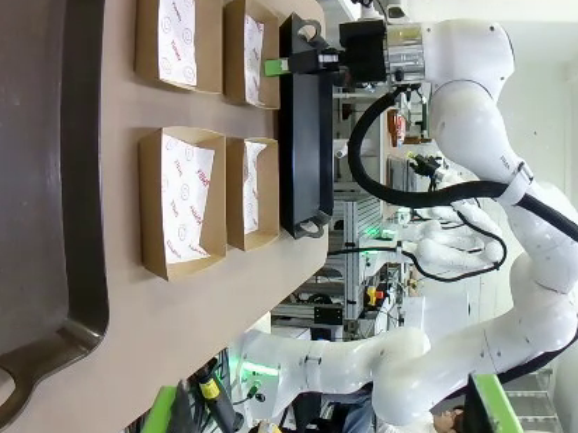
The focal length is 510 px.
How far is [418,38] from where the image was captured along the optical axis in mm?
646

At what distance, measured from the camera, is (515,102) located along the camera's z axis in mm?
4500

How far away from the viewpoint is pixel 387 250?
8.954 feet

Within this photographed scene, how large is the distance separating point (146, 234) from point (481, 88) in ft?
1.560

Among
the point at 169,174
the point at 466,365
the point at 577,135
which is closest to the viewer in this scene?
the point at 169,174

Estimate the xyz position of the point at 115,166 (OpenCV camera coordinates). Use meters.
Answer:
(-0.153, -0.045, 0.430)

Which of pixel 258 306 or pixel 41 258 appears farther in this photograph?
pixel 258 306

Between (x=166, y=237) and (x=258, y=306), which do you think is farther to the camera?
(x=258, y=306)

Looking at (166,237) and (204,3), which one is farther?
(204,3)

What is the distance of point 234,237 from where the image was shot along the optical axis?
0.650 meters

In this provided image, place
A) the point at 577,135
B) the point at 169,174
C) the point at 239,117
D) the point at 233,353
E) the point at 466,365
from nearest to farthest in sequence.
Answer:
1. the point at 169,174
2. the point at 239,117
3. the point at 466,365
4. the point at 233,353
5. the point at 577,135

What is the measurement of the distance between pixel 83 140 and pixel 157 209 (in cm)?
12.2

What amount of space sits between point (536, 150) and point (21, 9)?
5018mm

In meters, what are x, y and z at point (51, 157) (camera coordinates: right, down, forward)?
(-0.177, -0.044, 0.348)

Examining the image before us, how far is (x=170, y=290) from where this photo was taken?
0.521 meters

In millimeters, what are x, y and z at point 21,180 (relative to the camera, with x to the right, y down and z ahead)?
(-187, -26, 321)

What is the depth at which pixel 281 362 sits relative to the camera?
1.038 metres

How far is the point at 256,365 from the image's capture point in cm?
103.9

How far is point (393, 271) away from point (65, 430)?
270.1cm

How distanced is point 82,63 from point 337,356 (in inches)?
32.88

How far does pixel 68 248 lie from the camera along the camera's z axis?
1.205 feet

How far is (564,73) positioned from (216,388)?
4776 mm

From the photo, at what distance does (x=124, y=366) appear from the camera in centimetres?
44.0
